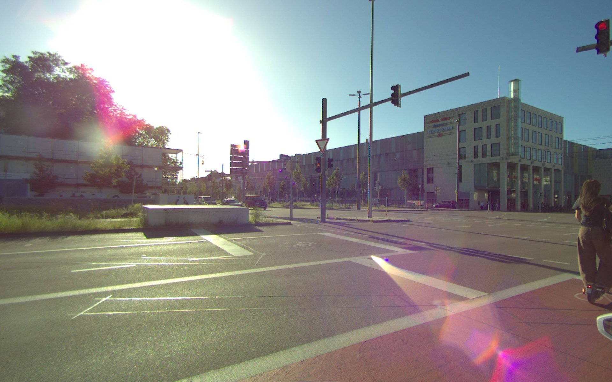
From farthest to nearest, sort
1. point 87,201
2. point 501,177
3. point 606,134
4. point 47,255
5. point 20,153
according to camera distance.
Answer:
1. point 501,177
2. point 20,153
3. point 87,201
4. point 606,134
5. point 47,255

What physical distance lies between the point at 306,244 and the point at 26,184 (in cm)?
4302

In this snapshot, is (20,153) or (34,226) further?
(20,153)

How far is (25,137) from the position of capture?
124ft

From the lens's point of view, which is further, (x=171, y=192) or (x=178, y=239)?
(x=171, y=192)

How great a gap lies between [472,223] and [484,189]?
5941cm

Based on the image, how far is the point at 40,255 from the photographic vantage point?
659 cm

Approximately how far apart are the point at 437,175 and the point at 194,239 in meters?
70.0

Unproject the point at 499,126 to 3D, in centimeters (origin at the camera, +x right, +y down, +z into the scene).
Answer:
(3700, -1244, 6056)

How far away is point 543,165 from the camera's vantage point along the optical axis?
70.3 metres

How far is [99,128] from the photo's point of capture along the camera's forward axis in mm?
53372

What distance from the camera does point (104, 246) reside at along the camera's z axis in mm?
7704

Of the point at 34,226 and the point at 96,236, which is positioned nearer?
the point at 96,236

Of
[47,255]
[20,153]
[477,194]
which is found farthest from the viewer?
[477,194]

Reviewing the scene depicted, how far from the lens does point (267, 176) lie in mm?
60339

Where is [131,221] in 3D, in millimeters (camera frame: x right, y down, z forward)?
(-6982, 1057, 12405)

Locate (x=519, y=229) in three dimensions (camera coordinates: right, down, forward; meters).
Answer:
(9.26, 1.53, 13.77)

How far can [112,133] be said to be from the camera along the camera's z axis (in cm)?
4924

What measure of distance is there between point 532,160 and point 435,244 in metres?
72.8

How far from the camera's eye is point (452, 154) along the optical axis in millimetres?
68122

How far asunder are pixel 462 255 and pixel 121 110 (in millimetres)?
56743

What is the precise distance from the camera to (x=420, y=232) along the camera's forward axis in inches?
467

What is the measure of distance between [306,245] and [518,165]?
69.4 meters
